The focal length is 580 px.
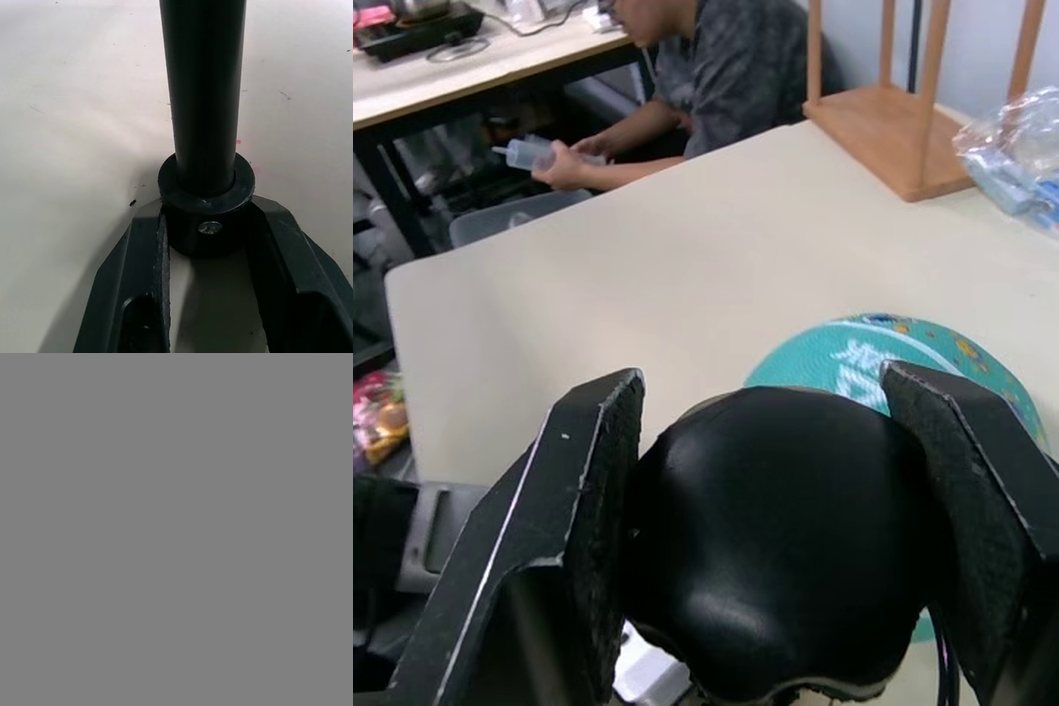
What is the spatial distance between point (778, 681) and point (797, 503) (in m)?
0.020

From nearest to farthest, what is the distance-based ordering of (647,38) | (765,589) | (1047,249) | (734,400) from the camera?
(765,589), (734,400), (1047,249), (647,38)

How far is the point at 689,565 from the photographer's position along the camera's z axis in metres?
0.071

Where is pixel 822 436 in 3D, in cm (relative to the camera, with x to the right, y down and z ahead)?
(1.6, 1.2, 8.1)

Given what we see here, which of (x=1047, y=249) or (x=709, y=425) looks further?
(x=1047, y=249)

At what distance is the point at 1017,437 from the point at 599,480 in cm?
5.1

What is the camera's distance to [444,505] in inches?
13.24

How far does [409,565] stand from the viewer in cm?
31.9

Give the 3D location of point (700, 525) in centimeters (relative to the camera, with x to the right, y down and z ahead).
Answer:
(-0.1, 2.2, 7.3)

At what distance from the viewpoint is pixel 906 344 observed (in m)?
0.289

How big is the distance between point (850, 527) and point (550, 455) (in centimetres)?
3.8

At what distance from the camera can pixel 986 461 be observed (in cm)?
6.5

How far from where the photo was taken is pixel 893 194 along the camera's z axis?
27.98 inches

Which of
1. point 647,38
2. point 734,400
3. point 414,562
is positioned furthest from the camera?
point 647,38

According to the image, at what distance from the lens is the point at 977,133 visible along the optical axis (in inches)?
27.19

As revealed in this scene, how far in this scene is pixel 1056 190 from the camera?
603mm

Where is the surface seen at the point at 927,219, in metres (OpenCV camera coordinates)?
(0.257, -0.154, 0.660)

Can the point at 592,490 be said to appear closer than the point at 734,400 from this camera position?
Yes

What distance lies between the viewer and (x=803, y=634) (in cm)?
6.6

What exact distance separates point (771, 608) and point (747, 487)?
0.049ft

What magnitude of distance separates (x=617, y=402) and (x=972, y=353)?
0.258 metres

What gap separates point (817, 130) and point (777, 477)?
2.924 feet
